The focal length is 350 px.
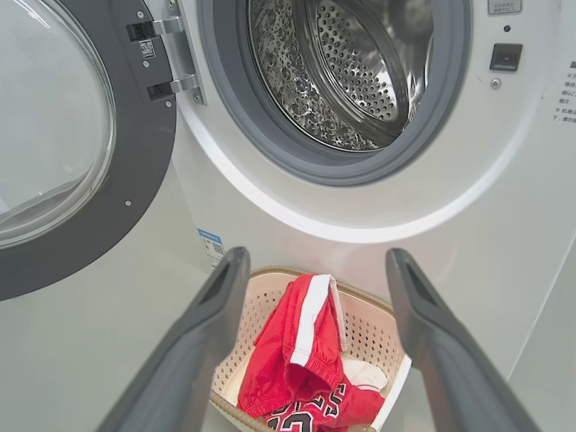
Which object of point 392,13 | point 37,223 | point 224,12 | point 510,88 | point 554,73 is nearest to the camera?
point 554,73

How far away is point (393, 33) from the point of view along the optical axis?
2.264ft

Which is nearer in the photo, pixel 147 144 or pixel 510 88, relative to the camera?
pixel 510 88

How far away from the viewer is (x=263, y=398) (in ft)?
1.508

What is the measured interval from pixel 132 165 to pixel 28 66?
15.4cm

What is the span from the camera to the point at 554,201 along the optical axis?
12.24 inches

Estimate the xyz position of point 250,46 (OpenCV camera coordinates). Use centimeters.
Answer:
(-5.4, -24.7, 53.7)

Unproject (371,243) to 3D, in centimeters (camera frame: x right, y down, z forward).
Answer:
(11.2, 3.7, 46.0)

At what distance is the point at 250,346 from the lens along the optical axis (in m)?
0.600

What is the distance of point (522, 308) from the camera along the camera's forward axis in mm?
382

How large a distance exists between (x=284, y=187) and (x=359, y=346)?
0.284m

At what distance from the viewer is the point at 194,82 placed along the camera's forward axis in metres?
0.523

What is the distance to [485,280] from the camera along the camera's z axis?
1.282 feet

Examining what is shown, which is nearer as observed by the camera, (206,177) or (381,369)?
(381,369)

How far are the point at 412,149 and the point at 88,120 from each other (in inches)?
14.04

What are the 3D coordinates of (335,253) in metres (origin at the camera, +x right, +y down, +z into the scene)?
(0.070, 0.056, 0.507)

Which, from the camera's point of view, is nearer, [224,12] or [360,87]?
[224,12]

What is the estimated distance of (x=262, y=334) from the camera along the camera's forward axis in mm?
543

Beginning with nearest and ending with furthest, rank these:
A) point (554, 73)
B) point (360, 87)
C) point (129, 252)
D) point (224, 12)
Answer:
point (554, 73), point (224, 12), point (360, 87), point (129, 252)

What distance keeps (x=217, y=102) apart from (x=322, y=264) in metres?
0.284

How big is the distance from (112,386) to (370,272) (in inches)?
19.74

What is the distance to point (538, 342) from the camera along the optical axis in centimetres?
57.5

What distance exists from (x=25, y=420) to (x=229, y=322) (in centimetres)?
71.5
